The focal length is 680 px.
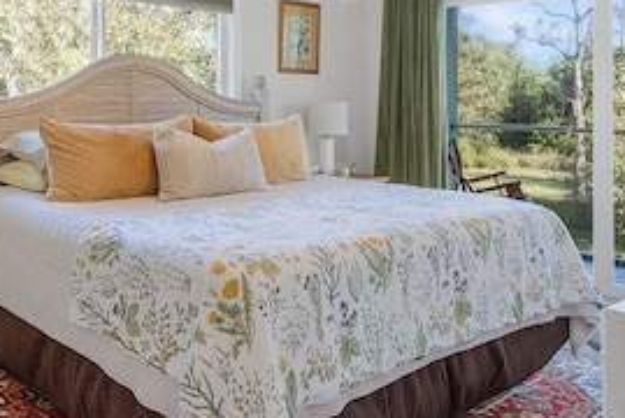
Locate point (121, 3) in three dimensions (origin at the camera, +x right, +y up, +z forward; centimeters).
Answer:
(-116, 124, 389)

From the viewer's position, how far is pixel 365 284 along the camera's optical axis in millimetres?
2191

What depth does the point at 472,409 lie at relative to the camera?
2.84m

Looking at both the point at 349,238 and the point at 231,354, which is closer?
the point at 231,354

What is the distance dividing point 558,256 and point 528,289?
10.9 inches

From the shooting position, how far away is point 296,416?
6.44ft

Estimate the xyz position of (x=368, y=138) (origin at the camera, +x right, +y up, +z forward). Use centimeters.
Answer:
(42, 59, 548)

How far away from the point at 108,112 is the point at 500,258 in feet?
7.34

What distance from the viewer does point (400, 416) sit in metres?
2.39

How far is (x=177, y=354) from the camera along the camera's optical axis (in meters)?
1.91

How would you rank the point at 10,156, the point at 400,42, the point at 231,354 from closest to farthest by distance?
the point at 231,354
the point at 10,156
the point at 400,42

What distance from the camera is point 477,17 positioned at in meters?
4.86

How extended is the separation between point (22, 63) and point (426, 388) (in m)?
2.66

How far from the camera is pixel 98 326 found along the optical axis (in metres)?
2.20

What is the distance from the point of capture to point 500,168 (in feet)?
16.1

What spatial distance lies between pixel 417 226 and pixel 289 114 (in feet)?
8.43

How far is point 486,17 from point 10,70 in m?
3.21

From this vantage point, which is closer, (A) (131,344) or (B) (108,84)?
(A) (131,344)

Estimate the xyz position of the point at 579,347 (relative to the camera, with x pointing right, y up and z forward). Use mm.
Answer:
(1158, -583, 3251)

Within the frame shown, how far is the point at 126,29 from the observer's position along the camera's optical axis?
155 inches

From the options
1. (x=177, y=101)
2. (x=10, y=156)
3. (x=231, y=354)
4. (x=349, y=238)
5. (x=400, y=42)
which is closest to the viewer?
(x=231, y=354)

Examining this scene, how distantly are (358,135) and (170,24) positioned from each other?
1.91 m

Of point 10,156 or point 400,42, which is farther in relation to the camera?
point 400,42
